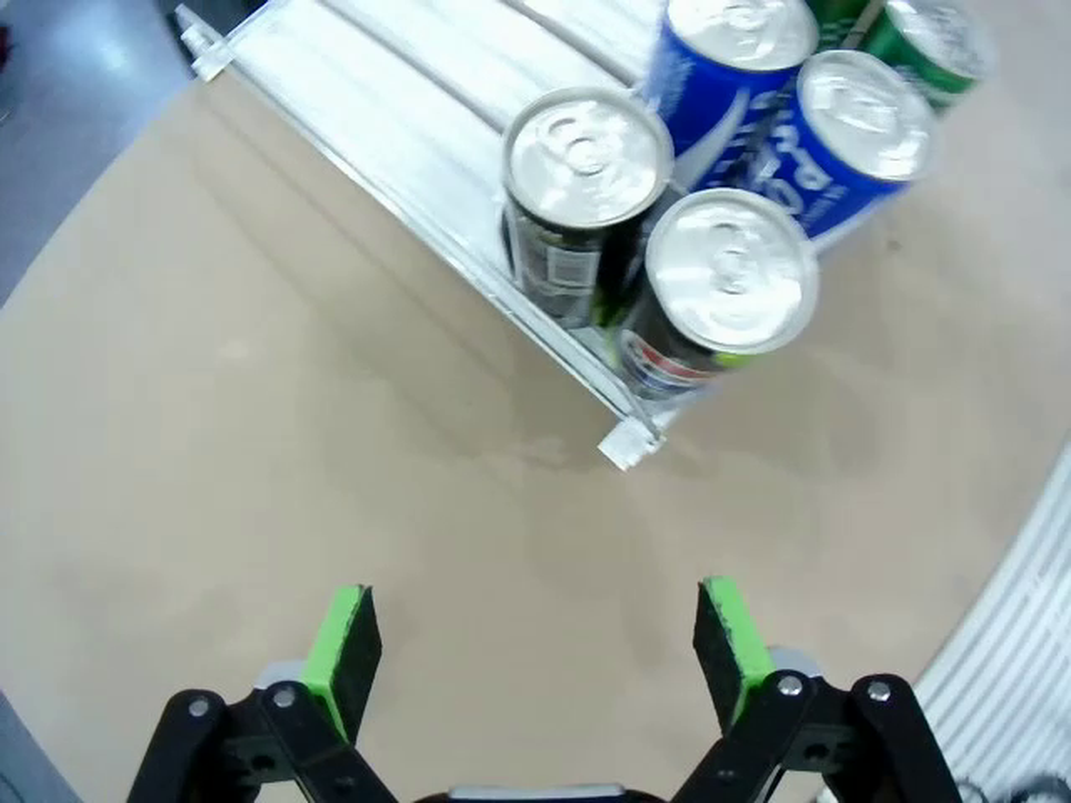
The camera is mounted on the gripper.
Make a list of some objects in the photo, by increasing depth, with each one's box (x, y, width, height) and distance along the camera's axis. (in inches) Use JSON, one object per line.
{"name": "blue soda can", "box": [738, 50, 197, 189], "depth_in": 6.2}
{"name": "green soda can", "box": [860, 0, 136, 114], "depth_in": 6.4}
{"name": "blue soda can", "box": [639, 0, 179, 191], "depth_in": 6.5}
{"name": "black soda can", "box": [616, 189, 202, 211], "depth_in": 6.7}
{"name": "black soda can", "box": [504, 89, 169, 239], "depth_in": 6.8}
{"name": "white ribbed object", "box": [179, 0, 502, 468], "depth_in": 12.0}

